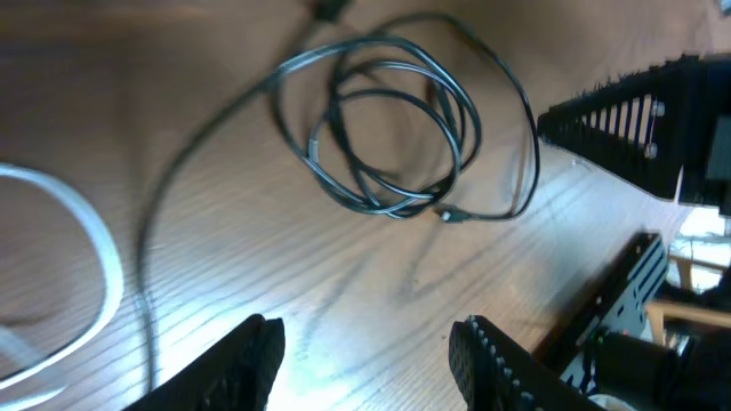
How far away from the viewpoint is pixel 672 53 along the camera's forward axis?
1.737 feet

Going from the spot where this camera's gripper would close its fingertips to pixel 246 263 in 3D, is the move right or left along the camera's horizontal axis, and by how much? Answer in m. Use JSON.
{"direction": "left", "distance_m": 0.072}

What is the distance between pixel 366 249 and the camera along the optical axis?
26.7cm

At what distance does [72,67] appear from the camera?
0.582 feet

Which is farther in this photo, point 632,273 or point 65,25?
point 632,273

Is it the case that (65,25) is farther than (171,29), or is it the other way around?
(171,29)

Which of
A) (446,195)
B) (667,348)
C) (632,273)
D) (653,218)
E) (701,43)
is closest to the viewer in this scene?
(446,195)

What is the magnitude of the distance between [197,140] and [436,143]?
0.585ft

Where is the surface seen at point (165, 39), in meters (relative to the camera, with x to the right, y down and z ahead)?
(-0.109, -0.090, 0.198)

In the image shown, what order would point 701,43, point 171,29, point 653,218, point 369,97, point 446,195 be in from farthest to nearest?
point 701,43 → point 653,218 → point 446,195 → point 369,97 → point 171,29

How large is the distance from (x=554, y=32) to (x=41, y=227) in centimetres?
44.7

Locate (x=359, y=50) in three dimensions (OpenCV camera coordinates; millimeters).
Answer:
(-6, -109, 261)

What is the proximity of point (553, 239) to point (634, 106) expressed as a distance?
22.7cm

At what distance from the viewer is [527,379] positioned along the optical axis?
6.4 cm

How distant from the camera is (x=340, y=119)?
254 mm

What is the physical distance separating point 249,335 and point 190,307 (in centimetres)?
14.6

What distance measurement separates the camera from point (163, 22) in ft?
0.647

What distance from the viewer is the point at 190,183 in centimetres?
20.5

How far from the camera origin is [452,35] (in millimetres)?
308

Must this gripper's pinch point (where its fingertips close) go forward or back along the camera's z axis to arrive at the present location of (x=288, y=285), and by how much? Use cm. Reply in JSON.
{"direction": "forward", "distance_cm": 14.2}

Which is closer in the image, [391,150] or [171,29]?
[171,29]

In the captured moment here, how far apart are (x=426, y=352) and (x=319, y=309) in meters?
0.106

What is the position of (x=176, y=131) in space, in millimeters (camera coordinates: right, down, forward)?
(-105, -41, 202)

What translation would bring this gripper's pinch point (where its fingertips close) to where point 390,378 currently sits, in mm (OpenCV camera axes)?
(17, 97, 185)

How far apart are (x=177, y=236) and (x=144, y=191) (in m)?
0.029

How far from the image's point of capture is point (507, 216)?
1.142 feet

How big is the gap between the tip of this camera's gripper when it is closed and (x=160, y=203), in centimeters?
15.5
